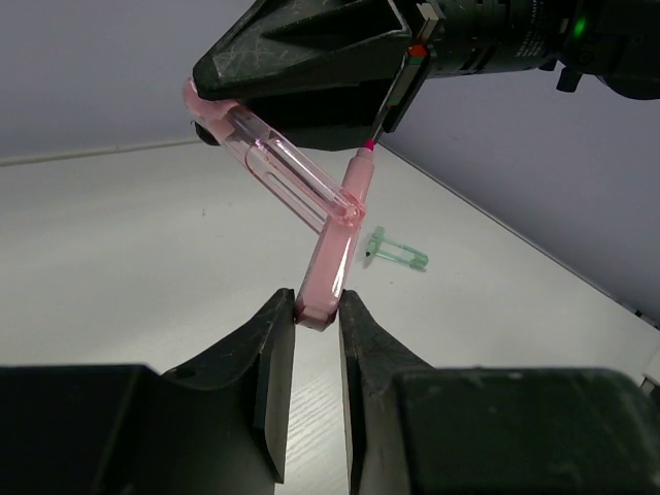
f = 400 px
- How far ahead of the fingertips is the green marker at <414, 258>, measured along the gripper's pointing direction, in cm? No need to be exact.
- 27 cm
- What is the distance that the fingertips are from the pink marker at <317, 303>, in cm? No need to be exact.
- 2 cm
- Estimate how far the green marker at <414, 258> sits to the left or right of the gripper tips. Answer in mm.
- Right by 120 mm
